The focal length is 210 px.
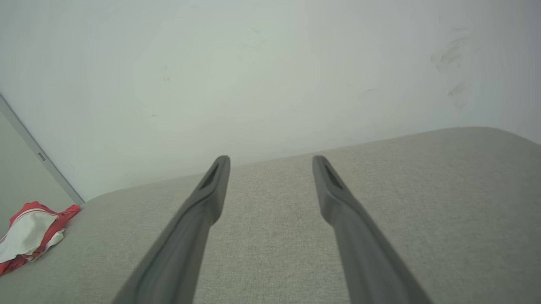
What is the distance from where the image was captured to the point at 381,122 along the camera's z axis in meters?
0.572

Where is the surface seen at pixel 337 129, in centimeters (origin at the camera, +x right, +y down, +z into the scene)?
(19.5, -5.9, 59.9)

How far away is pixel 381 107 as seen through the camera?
554 mm

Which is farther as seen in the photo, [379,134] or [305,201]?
[379,134]

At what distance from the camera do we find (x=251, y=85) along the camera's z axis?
0.577 metres

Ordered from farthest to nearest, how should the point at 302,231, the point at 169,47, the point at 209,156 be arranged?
1. the point at 209,156
2. the point at 169,47
3. the point at 302,231

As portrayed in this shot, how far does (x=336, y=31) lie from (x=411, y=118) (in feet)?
1.017

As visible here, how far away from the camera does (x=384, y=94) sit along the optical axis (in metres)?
0.538

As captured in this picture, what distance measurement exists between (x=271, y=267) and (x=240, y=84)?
0.478 metres

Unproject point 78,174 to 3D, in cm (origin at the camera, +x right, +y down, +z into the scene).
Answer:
(-81.1, 10.2, 84.4)

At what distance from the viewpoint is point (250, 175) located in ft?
1.467

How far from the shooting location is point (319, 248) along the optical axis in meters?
0.243

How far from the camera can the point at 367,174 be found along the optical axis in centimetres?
34.0

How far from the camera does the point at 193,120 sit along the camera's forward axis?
0.652 m

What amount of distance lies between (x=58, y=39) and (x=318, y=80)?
0.799 m

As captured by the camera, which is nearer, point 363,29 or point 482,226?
point 482,226

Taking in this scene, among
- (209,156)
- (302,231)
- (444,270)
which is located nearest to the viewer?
(444,270)

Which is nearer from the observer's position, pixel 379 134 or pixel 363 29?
pixel 363 29

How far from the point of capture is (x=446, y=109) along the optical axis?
53.1 cm

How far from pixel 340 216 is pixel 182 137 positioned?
68.9cm

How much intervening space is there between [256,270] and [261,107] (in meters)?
0.449

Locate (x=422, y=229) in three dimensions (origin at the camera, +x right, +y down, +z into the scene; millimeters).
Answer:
(175, 90, 229)

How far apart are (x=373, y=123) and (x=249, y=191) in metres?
0.410
